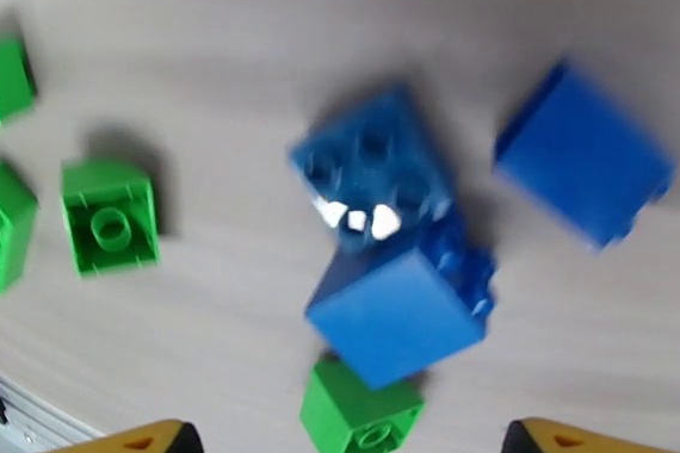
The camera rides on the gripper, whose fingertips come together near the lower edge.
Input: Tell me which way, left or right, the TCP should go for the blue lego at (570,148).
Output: right
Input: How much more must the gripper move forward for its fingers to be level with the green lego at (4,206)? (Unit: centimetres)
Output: 9.4 cm
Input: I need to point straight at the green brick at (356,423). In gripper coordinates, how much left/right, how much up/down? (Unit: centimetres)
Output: left 0.3 cm; down 4.6 cm
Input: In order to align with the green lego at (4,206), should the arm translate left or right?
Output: left
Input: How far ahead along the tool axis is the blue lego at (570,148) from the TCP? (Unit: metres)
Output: 0.045 m
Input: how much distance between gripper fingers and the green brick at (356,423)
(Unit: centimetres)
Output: 6.2 cm
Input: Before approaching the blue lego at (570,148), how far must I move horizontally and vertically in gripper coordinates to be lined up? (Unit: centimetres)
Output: right 4.7 cm; up 4.6 cm
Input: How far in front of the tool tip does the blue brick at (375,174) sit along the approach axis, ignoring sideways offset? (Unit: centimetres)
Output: 5.2 cm
